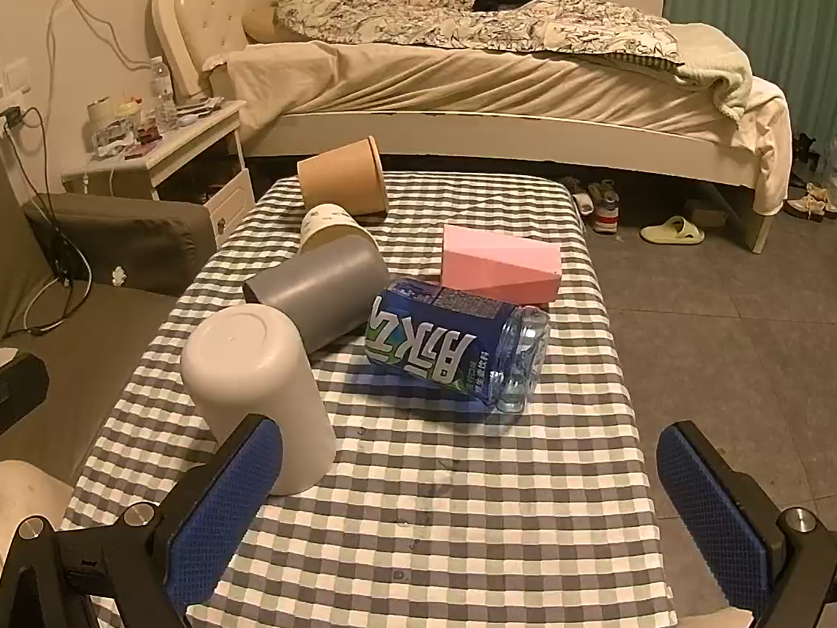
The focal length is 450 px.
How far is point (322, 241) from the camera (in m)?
0.349
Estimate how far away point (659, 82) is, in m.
1.146
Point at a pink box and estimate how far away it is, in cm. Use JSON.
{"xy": [498, 265], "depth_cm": 34.8}
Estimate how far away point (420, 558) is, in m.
0.215
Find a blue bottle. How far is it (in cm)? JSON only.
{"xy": [481, 348], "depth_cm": 26.2}
